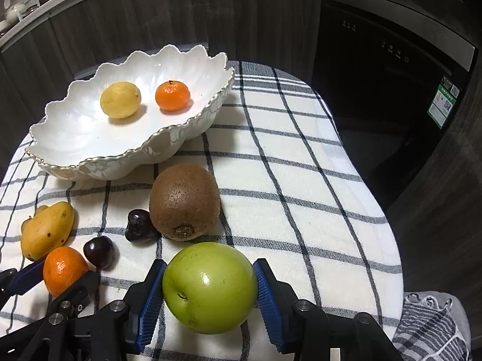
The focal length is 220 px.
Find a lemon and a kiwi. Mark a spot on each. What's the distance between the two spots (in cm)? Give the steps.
Lemon: pixel (121, 99), depth ≈ 24.4 cm
Kiwi: pixel (185, 197), depth ≈ 15.1 cm
Offset across the image ≈ 16.9 cm
Depth offset = 24.4 − 15.1 = 9.3 cm
Distance = √(offset across the image² + depth offset²) = √(16.9² + 9.3²) = 19.3 cm
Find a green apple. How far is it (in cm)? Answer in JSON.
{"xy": [209, 281], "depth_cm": 9.0}
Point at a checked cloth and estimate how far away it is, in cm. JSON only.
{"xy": [297, 205], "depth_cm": 18.9}
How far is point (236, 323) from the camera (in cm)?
9.2
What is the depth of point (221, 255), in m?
0.098
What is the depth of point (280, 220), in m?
0.183
